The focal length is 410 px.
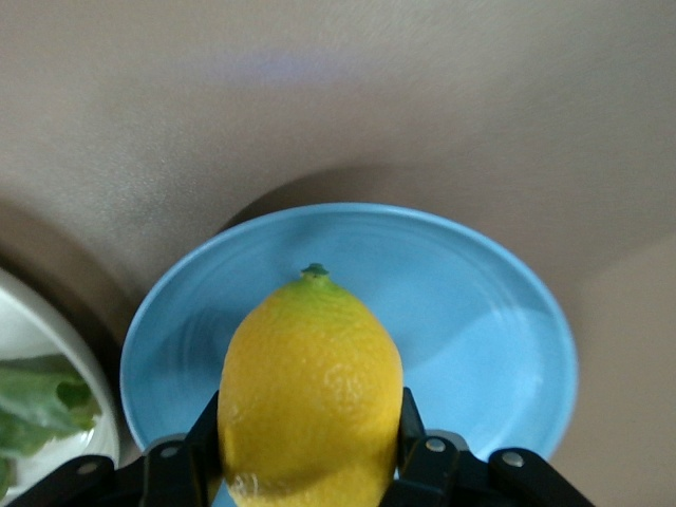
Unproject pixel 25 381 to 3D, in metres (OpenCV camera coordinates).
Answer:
(-0.144, 0.058, 0.185)

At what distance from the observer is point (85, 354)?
18.6 cm

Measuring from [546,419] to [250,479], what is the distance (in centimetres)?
14.2

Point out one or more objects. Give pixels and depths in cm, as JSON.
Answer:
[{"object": "lemon", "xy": [308, 391], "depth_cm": 12.2}, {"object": "blue plate", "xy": [465, 316], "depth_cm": 18.5}]

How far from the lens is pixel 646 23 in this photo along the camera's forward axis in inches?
5.64

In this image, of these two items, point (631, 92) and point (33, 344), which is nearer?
point (631, 92)

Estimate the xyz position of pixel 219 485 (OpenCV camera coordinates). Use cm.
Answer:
(-4.0, 7.5, 13.2)

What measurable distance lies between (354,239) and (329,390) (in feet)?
0.224

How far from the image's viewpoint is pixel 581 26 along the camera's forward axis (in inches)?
5.66

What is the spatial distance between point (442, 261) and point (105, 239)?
0.491ft

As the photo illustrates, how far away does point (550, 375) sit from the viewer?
181 millimetres

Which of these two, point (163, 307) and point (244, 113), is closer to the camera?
point (244, 113)

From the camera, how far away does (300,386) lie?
122 mm

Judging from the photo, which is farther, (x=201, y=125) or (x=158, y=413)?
(x=158, y=413)

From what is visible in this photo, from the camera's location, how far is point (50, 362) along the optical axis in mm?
202

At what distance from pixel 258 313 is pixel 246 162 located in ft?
0.208

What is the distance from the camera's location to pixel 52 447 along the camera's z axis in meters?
0.228

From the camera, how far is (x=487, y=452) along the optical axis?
21.2 cm
